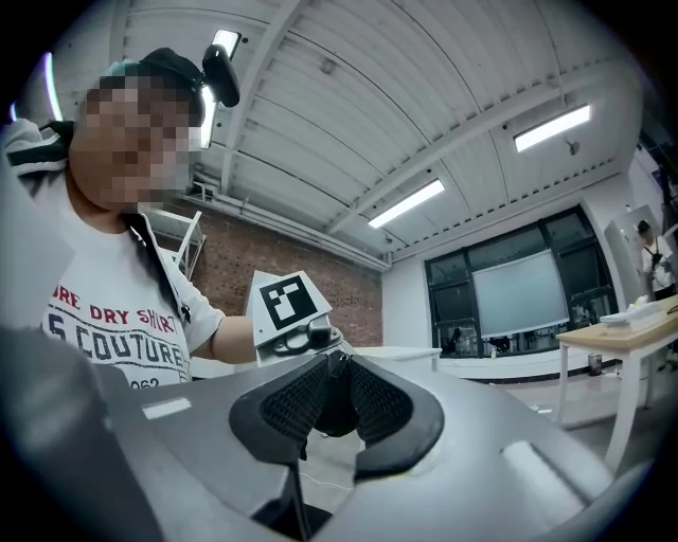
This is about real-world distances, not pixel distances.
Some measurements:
As the crow flies, the spot at pixel (343, 126) to the spot at pixel (380, 233) is 216 cm.
The scene depth at the spot at pixel (210, 227) is 205 cm.
The range from the camera to the spot at pixel (372, 258) is 369 cm.
The depth of the spot at pixel (316, 173) is 204 cm.
The spot at pixel (380, 233) appears at a camera distance of 325 cm.
Of the spot at pixel (285, 227) and the spot at pixel (343, 126), the lower depth value goes to the spot at pixel (343, 126).
